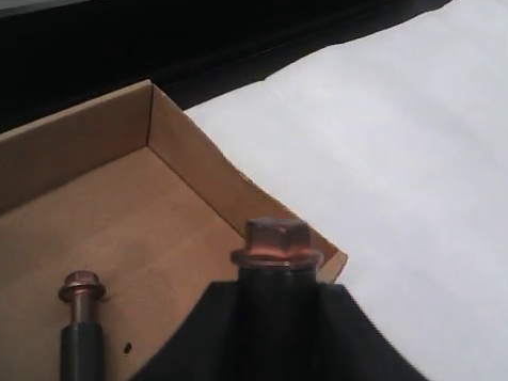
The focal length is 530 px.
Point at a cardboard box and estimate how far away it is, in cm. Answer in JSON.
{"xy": [113, 186], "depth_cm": 30.2}
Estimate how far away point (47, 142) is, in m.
0.263
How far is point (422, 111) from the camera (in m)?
0.444
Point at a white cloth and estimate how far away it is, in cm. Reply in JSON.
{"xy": [440, 142], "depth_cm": 42.4}
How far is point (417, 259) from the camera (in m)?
0.336
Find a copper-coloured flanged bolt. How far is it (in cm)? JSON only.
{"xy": [276, 243], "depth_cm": 10.8}
